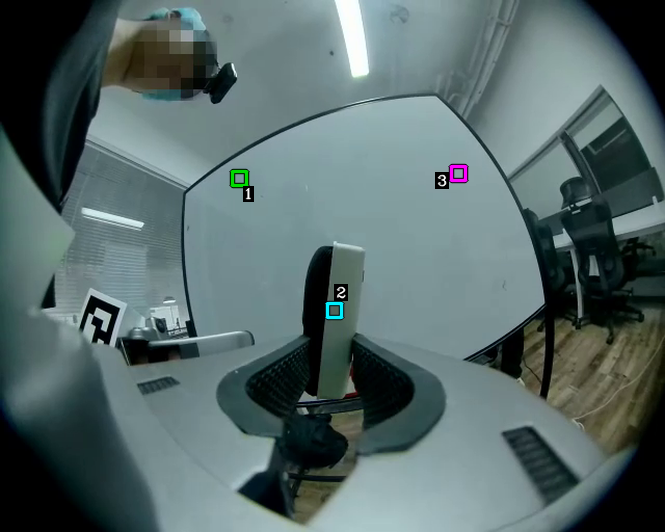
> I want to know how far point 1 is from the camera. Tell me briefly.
Roughly 46.3 cm.
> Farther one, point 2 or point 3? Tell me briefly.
That's point 3.
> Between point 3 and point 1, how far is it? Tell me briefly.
~68.6 cm
